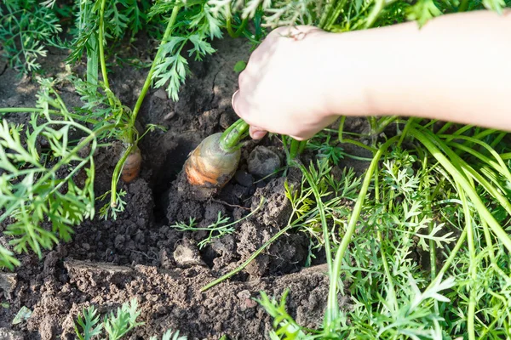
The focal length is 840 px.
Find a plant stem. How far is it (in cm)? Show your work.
Location: (348, 236)
Endpoints: (326, 330), (391, 138)
Size in the image = √((391 - 326)² + (330 - 138)²) = 203 px
Real size ≈ 12.8 cm
Distance from the camera = focal length · real size / size in the image = 840 · 12.8 / 203 = 53.0 cm
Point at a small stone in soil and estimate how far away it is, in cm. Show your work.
Location: (187, 255)
Endpoints: (175, 248), (204, 265)
Size in the image = √((204 - 175)² + (265 - 248)²) = 34 px
Real size ≈ 2.5 cm
Distance from the camera = focal length · real size / size in the image = 840 · 2.5 / 34 = 61.8 cm
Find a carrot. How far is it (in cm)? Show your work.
Location: (215, 157)
Endpoints: (192, 184), (245, 123)
Size in the image = √((245 - 192)² + (184 - 123)²) = 81 px
Real size ≈ 6.1 cm
Distance from the camera = focal length · real size / size in the image = 840 · 6.1 / 81 = 63.3 cm
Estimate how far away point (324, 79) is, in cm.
51.8
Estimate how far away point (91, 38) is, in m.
0.645
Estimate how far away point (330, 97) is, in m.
0.518
